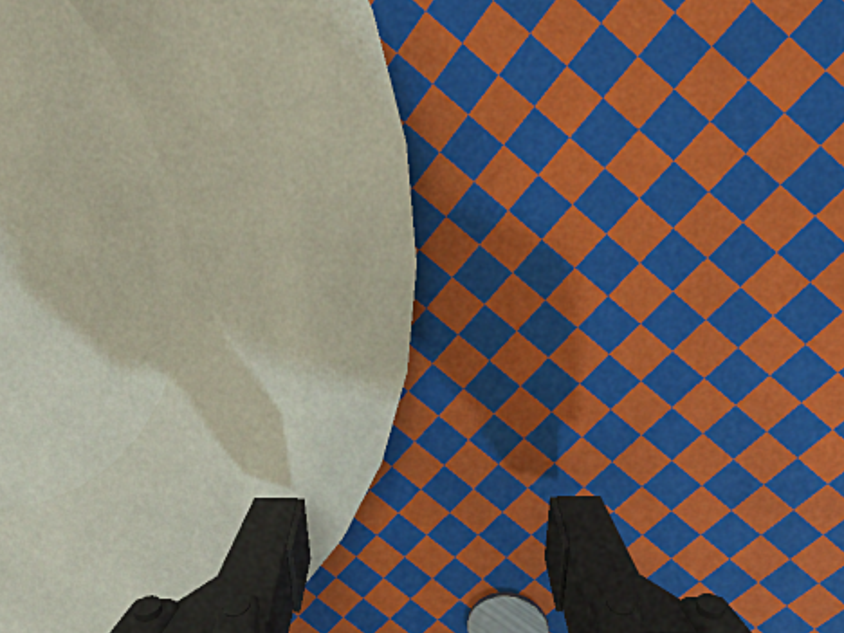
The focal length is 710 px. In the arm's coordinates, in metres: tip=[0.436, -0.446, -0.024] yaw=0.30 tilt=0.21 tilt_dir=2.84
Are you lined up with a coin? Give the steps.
Coin: at (507, 626)
Going straight down, the gripper lands at: (442, 478)
Error right in the image ≈ 0.019 m
Error up in the image ≈ -0.040 m
Image right, in the arm's axes = (cos(yaw), sin(yaw)) = (cos(0.30), sin(0.30)) = (0.955, 0.296)
Image up, in the arm's axes = (-sin(yaw), cos(yaw)) = (-0.296, 0.955)
Move = error right · image right + error up · image up = 0.019 · (0.955, 0.296) + (-0.040) · (-0.296, 0.955) = (0.030, -0.033) m
Goal = tip + move = (0.436, -0.446) + (0.030, -0.033) = (0.466, -0.479) m
Distance to move = √(0.030² + (-0.033)²) = 0.045 m
Lined up (within 0.02 m)? 0.045 ≥ 0.02, so no
